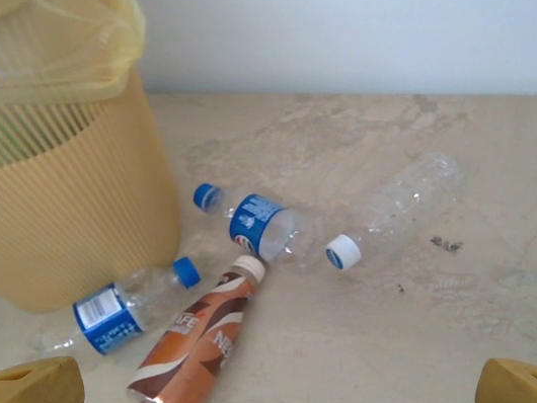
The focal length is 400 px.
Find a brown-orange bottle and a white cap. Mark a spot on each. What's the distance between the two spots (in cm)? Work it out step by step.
Brown-orange bottle: at (173, 380), depth ≈ 30.2 cm
White cap: at (342, 251), depth ≈ 37.6 cm
Difference across the image ≈ 16.9 cm
Depth difference = 37.6 - 30.2 = 7.4 cm
Straight-line distance = √(difference across the image² + depth difference²) = √(16.9² + 7.4²) = 18.4 cm
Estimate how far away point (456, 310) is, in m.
0.372
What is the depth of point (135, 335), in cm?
37.4
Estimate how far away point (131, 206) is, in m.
0.347
